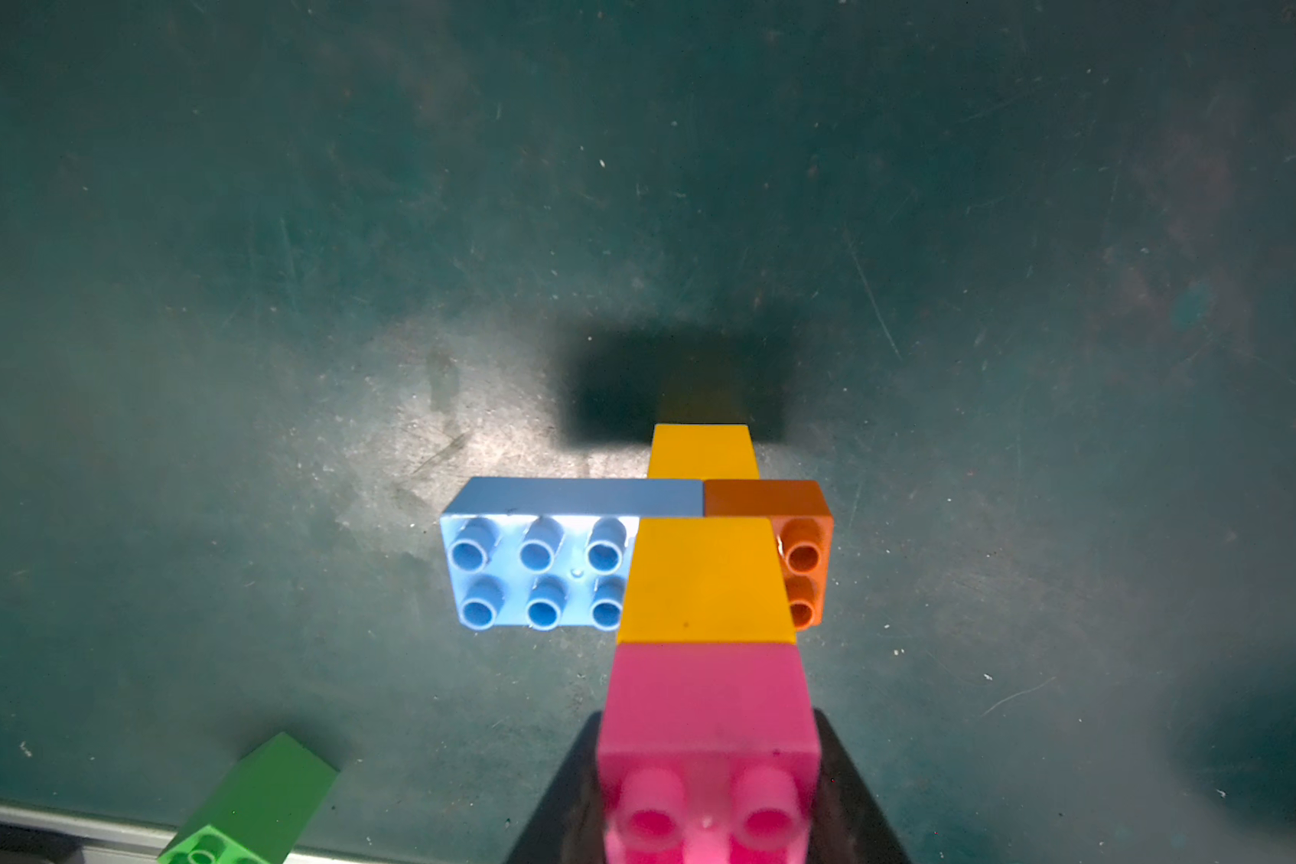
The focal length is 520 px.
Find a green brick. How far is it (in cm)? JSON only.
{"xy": [229, 849], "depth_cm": 19.7}
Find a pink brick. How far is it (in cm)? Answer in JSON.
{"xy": [708, 735], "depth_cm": 7.2}
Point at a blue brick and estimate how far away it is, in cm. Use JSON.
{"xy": [540, 537], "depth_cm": 11.8}
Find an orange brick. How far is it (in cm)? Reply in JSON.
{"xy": [790, 502], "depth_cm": 12.4}
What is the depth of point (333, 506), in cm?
18.8
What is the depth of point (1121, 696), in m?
0.228
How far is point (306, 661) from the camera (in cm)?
21.5
